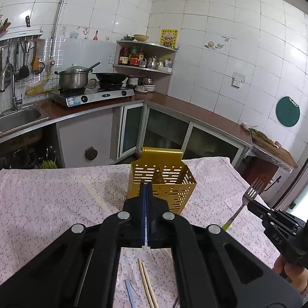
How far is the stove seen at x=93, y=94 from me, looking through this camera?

96 centimeters.

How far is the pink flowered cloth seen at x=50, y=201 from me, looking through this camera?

32 centimeters.

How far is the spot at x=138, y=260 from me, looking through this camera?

26 centimeters.

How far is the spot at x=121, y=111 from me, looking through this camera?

122 centimeters.

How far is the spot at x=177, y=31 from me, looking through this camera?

138 centimeters.

